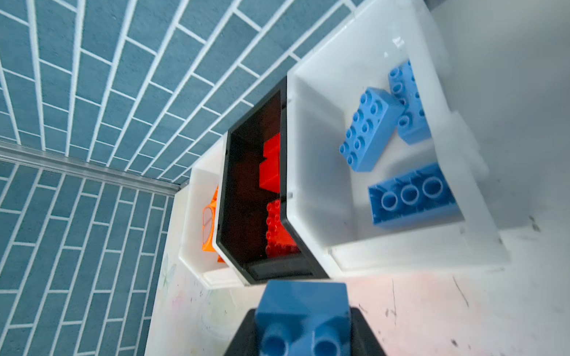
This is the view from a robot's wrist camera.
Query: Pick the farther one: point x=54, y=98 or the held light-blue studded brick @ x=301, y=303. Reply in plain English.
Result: Looks like point x=54, y=98.
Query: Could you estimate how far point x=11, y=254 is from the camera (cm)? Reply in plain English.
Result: Somewhere near 55.9 centimetres.
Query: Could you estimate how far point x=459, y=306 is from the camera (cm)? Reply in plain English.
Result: 15.7 centimetres or so.
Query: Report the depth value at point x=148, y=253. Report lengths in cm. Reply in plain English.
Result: It's about 71.7 centimetres away.
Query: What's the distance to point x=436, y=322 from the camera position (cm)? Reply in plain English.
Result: Roughly 16.5 centimetres from the viewpoint.
